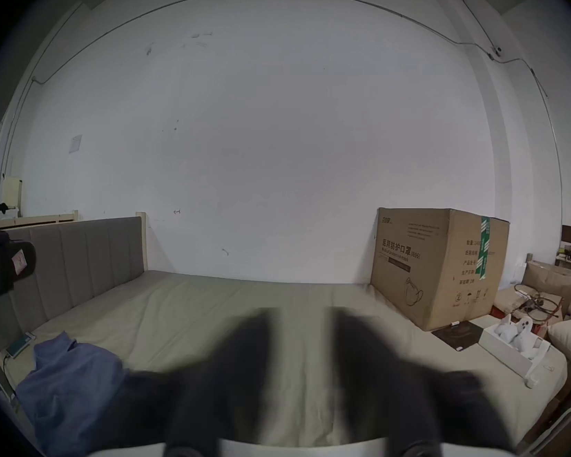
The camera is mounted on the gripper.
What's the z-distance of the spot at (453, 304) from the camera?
57.0 cm.
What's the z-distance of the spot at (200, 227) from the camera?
113.2 cm.
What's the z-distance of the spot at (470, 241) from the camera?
54.3 cm.
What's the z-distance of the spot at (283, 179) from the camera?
111.8 cm.
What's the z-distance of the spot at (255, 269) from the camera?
116.4 cm.
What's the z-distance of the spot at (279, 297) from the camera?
93.2 cm.
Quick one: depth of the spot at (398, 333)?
Close to 59.2 cm.
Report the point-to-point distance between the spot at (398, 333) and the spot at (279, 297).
It's about 57.3 cm.
